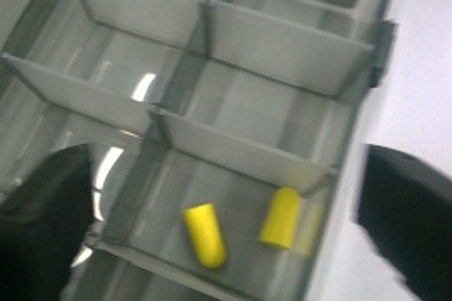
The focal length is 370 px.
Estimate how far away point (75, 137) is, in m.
0.168
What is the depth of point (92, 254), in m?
0.117
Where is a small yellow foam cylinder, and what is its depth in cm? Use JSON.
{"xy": [200, 217], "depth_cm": 14.4}
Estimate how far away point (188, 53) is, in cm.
14.0
